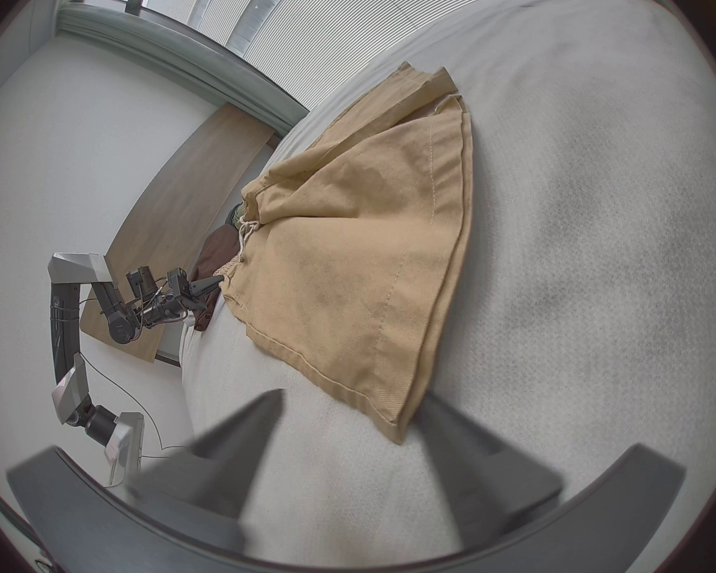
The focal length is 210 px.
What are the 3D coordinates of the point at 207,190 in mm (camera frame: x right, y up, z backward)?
(-771, 495, -874)

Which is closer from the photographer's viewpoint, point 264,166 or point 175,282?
point 175,282

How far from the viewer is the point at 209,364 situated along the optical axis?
0.312 m

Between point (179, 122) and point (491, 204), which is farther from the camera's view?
point (179, 122)

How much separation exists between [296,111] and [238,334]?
138.6 cm

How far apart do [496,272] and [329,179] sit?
0.154 metres

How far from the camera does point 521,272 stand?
6.9 cm

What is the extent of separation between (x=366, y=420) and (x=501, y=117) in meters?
0.190

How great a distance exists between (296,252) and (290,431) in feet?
0.453

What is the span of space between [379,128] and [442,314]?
18.0 cm

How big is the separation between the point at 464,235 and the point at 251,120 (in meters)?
1.596

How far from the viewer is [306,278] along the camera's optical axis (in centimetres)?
15.2

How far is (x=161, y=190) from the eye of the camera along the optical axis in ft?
2.343

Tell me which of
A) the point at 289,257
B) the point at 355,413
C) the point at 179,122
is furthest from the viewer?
the point at 179,122

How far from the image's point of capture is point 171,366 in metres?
0.686

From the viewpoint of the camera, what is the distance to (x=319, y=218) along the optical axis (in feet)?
0.576

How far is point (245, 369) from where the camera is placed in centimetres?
20.1

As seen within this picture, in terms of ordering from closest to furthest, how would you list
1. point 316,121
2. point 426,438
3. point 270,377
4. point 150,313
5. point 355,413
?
point 426,438 → point 355,413 → point 270,377 → point 150,313 → point 316,121

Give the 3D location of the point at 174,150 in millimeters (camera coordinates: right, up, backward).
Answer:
(-1005, 751, -780)

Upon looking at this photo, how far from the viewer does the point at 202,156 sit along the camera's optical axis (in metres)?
0.849

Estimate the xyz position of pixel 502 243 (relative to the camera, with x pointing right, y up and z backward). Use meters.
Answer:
(0.061, 0.018, -0.078)

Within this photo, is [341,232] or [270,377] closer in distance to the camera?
[341,232]

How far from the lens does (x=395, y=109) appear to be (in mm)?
156
